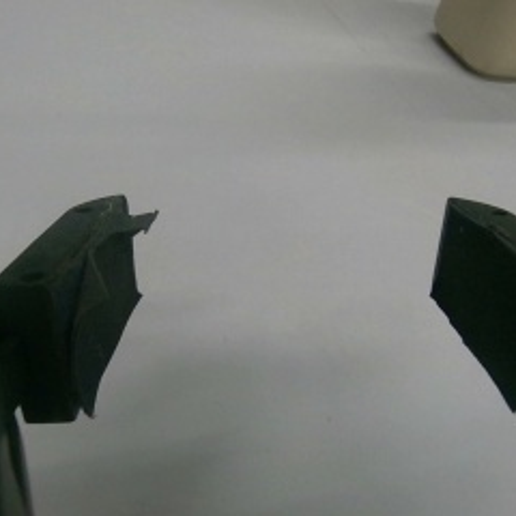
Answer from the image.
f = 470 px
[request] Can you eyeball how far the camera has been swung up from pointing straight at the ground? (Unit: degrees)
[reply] 42°
